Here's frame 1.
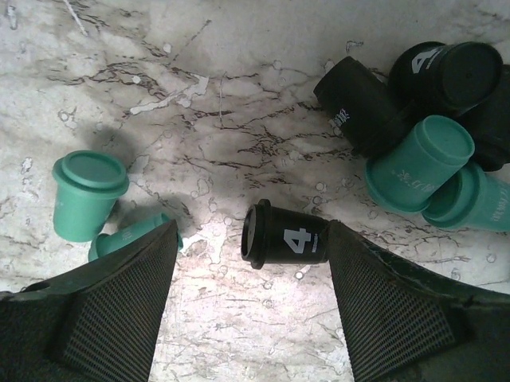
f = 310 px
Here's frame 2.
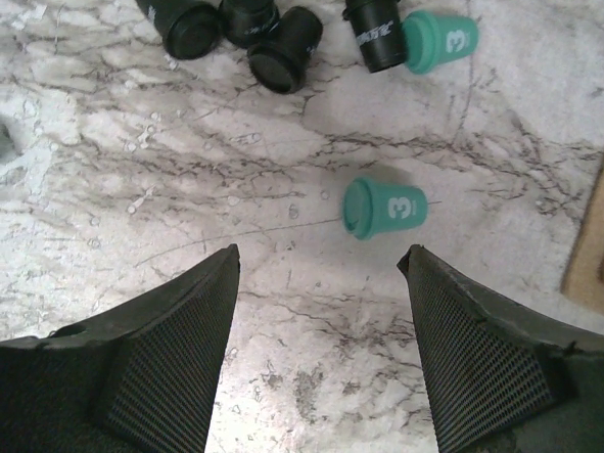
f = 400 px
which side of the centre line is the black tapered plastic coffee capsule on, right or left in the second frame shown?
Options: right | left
left
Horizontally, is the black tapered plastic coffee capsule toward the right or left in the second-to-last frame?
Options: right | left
right
